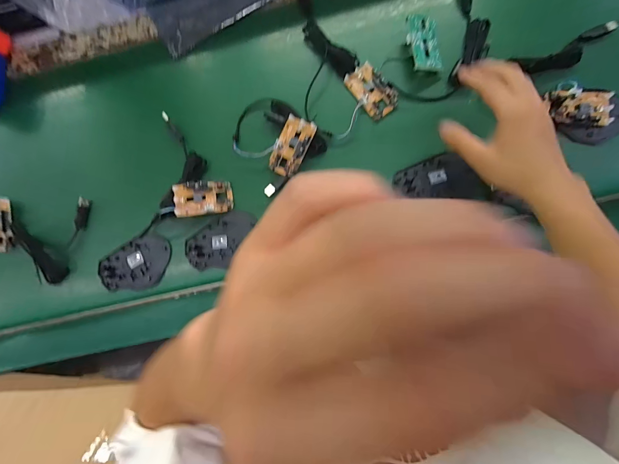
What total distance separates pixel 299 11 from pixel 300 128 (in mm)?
215

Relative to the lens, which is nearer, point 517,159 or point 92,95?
point 517,159

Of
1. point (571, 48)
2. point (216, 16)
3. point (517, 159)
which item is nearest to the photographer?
point (517, 159)

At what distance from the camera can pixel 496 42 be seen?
70.5 cm

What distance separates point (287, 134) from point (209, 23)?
0.24 m

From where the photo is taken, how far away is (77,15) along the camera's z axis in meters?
0.49

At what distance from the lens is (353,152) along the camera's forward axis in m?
0.43

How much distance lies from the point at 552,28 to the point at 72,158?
959 mm

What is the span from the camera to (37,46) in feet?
1.69

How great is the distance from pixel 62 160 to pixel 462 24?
689 millimetres

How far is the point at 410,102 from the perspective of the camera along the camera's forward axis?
1.477 feet

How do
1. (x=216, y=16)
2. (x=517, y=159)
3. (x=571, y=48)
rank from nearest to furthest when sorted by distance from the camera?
1. (x=517, y=159)
2. (x=571, y=48)
3. (x=216, y=16)

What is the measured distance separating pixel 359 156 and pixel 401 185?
0.237 ft

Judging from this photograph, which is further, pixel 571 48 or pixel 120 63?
pixel 120 63

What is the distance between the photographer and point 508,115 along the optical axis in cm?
30.2

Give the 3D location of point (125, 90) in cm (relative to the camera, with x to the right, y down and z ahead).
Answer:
(-31.0, -23.7, 50.6)

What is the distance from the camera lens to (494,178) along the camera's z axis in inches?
12.67

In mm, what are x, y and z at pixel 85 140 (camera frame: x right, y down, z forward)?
(-386, -159, 519)

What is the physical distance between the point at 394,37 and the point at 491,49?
43.3 centimetres

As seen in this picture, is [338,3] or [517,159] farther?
[338,3]

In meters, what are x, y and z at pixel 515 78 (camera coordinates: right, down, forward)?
(0.214, -0.160, 0.313)

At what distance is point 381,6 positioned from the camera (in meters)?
0.47

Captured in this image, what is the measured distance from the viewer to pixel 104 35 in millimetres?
511
